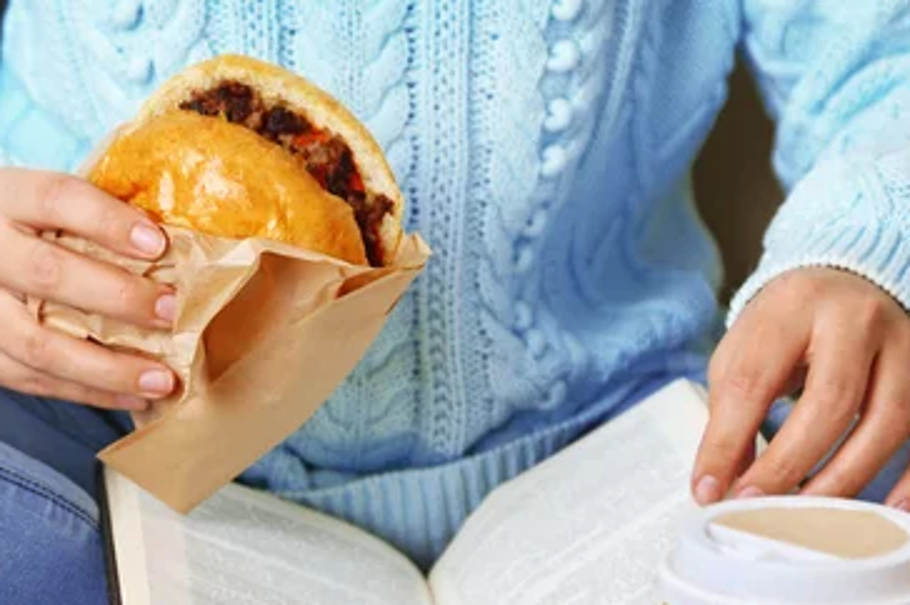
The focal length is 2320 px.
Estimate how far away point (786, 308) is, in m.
0.795
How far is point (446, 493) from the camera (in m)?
0.995
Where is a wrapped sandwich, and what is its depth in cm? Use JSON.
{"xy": [248, 266], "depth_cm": 76.5}
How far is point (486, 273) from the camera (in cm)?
97.6
